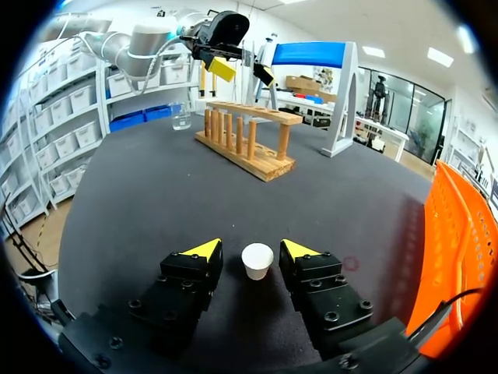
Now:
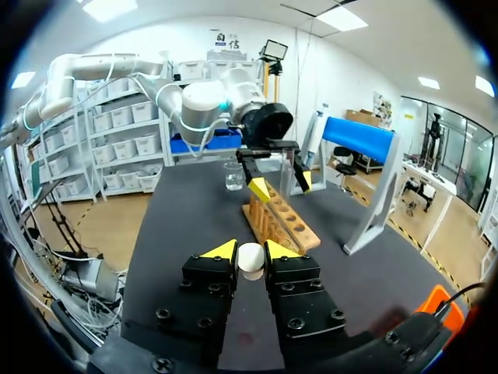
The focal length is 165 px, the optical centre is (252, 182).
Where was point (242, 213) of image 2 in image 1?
[196, 139]
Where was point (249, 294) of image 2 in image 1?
[231, 205]
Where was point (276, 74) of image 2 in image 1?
hidden
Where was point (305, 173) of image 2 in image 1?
[265, 68]
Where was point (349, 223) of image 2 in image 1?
[319, 138]
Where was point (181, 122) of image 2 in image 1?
[128, 55]
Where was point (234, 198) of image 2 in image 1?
[184, 132]
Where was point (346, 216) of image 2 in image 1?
[310, 135]
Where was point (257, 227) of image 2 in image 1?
[217, 142]
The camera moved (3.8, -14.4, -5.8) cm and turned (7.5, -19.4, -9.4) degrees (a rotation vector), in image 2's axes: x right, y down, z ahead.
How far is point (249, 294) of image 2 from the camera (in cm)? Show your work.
Match in image 1: (231, 205)
Lens distortion: too large to triangulate
Estimated depth ≈ 23.6 cm
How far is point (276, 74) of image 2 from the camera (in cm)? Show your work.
Match in image 1: hidden, so can't triangulate
Estimated depth ≈ 179.9 cm
